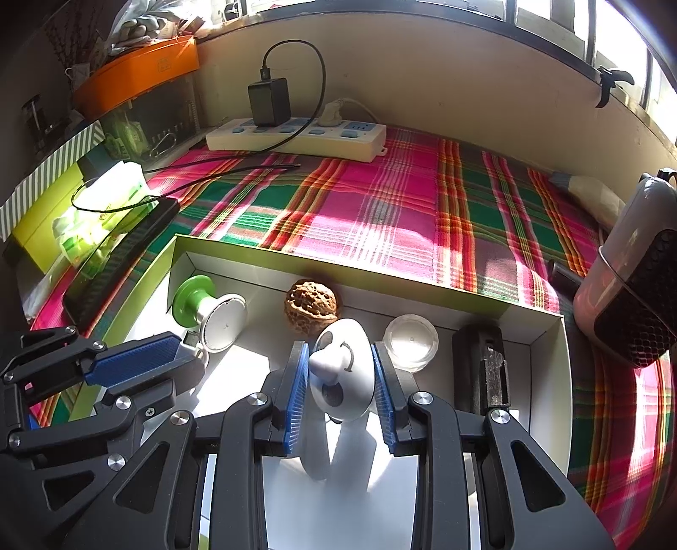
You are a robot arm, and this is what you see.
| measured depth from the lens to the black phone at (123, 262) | 6.8 inches. |
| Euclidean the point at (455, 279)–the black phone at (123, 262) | 10.6 inches. |
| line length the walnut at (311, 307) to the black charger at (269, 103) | 11.3 inches. |
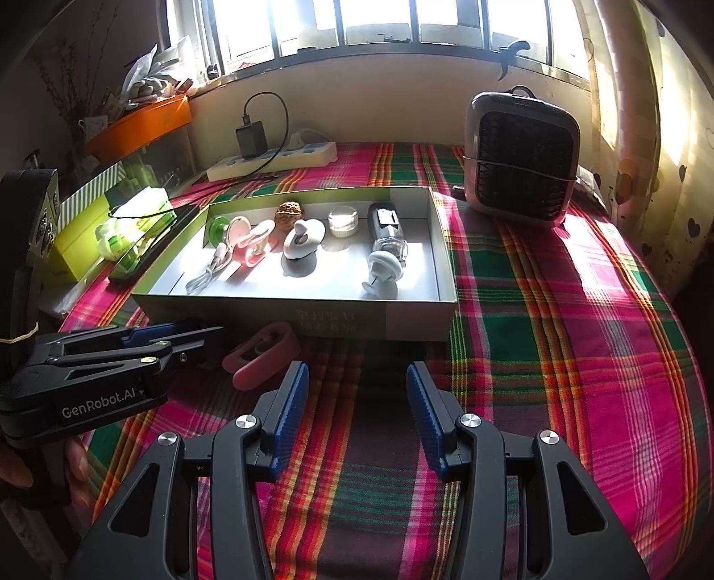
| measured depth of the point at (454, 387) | 5.5 inches. |
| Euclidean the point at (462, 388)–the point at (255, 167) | 18.4 inches. |
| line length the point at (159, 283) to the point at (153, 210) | 8.5 inches. |
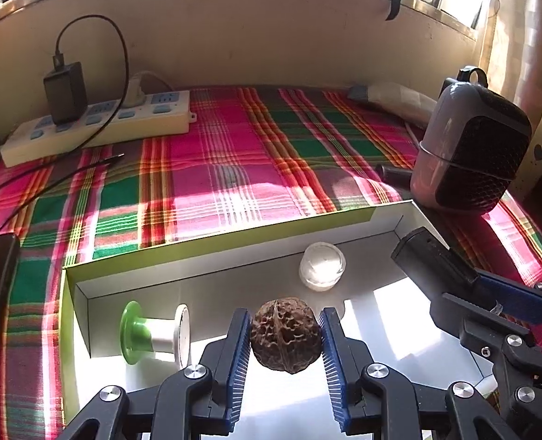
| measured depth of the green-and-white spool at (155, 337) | 4.7 inches. |
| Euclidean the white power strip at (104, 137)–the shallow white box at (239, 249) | 8.7 inches. |
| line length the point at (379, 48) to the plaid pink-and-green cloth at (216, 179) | 15.5 inches. |
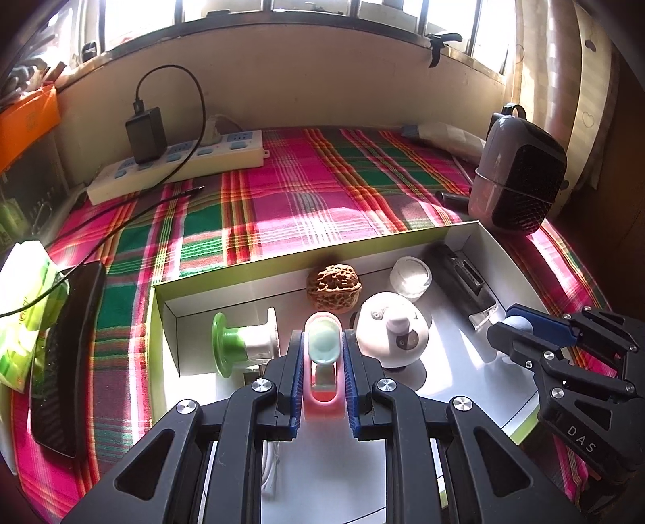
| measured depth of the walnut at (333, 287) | 5.4 inches. |
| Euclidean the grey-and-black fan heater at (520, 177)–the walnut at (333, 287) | 8.2 inches. |
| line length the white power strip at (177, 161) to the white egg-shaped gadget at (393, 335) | 11.2 inches. |
